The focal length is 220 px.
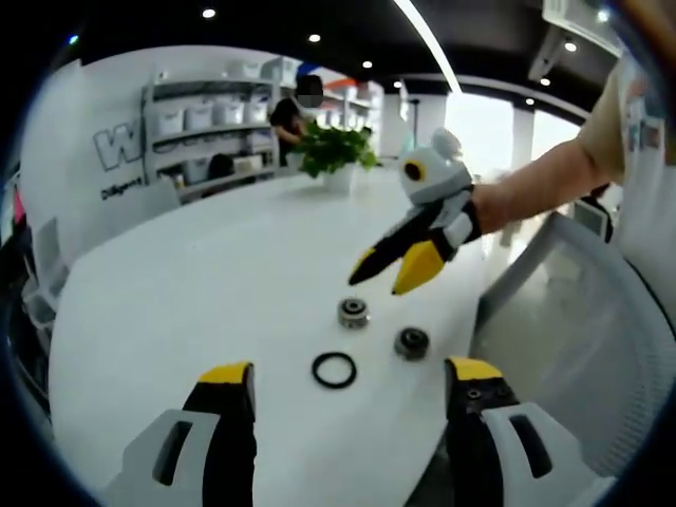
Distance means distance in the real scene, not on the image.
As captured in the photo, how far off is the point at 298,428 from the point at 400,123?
5.490m

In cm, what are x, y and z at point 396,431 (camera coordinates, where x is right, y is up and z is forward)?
(4.6, -15.5, 15.9)

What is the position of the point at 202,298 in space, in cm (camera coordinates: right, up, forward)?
(-23.7, -6.2, 31.4)

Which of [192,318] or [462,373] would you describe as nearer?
[462,373]

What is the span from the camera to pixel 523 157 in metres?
3.440

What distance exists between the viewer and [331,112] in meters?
3.042

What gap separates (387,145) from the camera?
471.4cm

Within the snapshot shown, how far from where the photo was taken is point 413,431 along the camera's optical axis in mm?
157

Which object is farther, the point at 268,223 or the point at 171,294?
the point at 268,223

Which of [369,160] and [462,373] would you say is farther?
[369,160]

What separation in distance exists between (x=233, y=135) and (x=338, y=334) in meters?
2.868

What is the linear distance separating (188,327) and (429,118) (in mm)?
5637

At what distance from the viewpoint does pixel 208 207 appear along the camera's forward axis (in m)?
0.805

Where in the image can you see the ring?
[333,371]

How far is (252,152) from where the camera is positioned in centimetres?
249.8

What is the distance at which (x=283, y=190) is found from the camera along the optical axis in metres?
0.982

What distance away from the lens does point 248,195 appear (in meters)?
0.929

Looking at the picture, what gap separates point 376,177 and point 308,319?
119.8 centimetres
